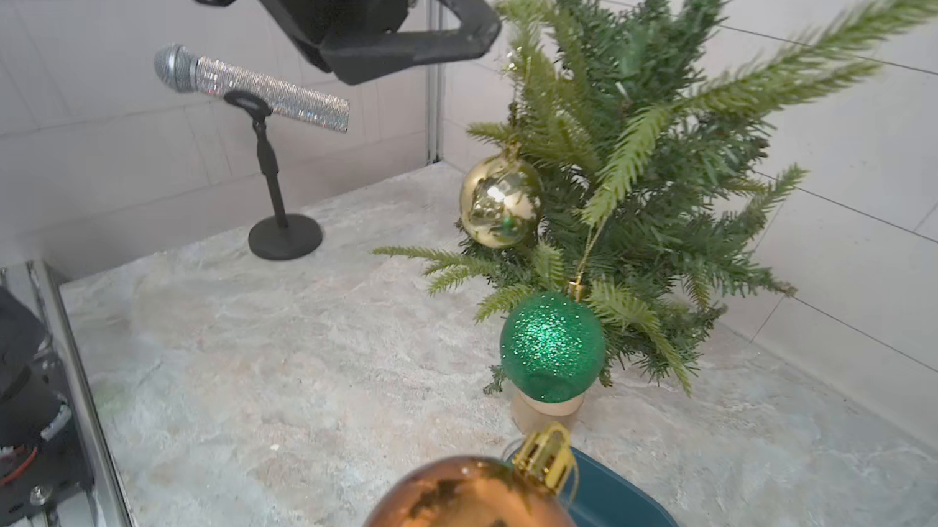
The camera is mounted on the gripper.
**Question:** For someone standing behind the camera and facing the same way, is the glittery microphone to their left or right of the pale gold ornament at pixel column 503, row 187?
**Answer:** Left.

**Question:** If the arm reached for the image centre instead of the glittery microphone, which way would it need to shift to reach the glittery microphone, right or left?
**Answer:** Left.

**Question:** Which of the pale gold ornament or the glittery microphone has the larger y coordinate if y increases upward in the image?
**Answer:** The glittery microphone.

